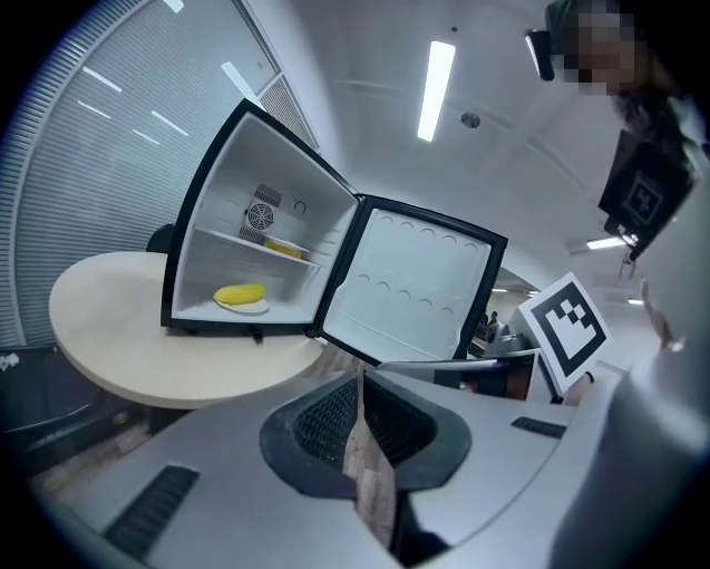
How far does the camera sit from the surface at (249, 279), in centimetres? 51.3 cm.
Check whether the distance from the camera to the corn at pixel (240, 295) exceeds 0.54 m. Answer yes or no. No.
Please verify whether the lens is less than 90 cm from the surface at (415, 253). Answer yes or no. Yes.
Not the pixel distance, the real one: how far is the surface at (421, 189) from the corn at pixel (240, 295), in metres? 3.142 m.
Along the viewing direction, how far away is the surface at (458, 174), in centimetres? 225.3 cm.
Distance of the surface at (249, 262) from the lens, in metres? 0.499 m.
